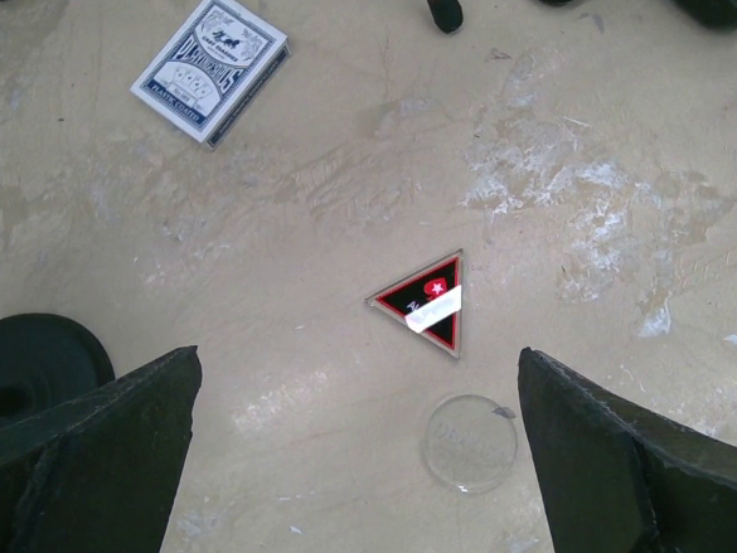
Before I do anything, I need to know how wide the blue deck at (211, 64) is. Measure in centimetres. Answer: 9.1 cm
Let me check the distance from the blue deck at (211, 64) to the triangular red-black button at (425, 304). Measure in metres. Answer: 0.212 m
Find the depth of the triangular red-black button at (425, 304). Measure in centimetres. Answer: 34.1 cm
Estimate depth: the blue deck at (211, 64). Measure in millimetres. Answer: 358 mm
